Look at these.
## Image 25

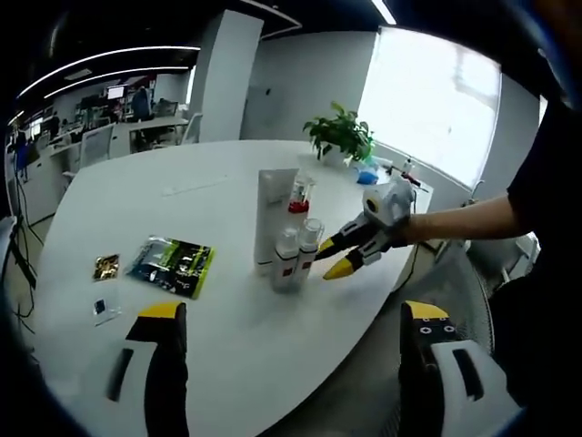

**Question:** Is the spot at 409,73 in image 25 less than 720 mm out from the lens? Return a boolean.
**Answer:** false

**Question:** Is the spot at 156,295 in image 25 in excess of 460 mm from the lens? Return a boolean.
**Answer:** false

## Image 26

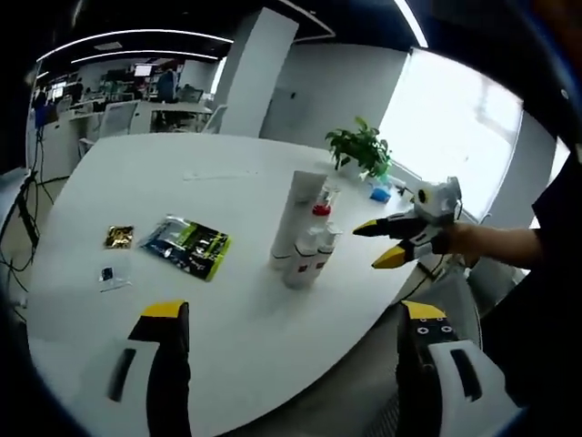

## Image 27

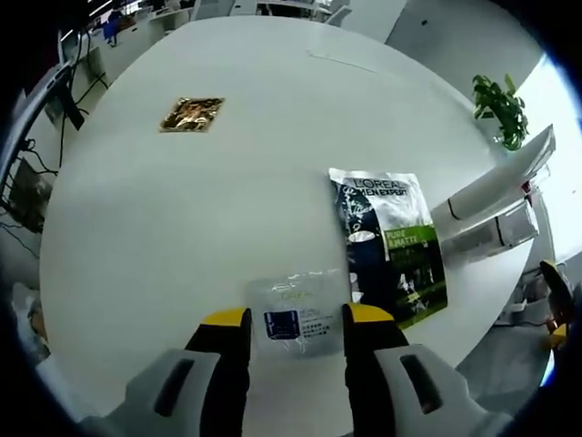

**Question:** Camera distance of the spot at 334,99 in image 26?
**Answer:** approximately 2553 mm

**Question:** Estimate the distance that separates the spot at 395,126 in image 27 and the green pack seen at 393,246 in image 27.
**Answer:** approximately 195 mm

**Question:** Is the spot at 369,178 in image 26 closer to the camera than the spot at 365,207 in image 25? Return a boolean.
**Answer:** false

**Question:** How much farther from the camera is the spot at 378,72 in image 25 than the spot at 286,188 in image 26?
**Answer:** 1125 mm

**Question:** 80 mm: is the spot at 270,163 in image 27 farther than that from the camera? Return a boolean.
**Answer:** true

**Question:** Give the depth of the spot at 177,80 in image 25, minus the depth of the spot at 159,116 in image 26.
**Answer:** 1116 mm

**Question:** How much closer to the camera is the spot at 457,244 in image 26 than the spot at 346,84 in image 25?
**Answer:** 1882 mm

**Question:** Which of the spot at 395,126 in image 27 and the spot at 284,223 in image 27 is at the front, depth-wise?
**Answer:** the spot at 284,223 in image 27

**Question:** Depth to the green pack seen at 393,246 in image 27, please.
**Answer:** approximately 155 mm

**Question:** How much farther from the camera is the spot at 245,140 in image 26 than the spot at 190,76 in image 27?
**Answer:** 855 mm

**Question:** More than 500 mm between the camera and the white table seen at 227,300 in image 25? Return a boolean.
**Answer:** false

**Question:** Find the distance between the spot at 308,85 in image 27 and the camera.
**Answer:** approximately 233 mm

